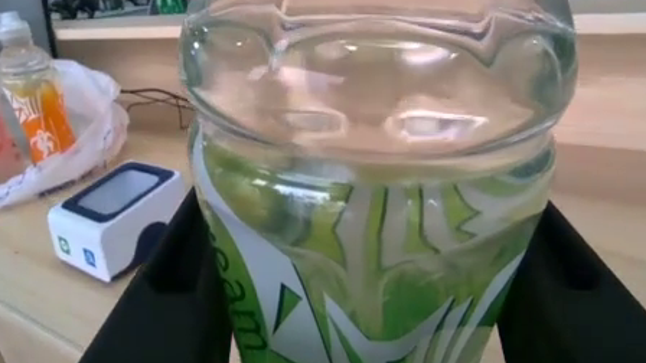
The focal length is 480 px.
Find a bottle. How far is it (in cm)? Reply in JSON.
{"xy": [26, 69], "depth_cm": 61.2}
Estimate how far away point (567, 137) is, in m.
0.55
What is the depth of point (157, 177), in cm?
48.8
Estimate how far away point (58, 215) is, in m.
0.45
